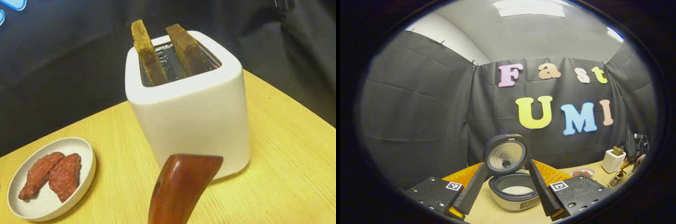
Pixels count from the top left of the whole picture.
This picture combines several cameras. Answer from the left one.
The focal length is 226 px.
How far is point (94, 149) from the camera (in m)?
0.43
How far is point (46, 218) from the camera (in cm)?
29.9
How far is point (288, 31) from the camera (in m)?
0.56
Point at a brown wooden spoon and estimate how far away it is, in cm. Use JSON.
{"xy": [173, 200], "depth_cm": 10.4}
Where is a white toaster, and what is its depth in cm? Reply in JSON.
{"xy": [190, 104], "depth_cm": 19.7}
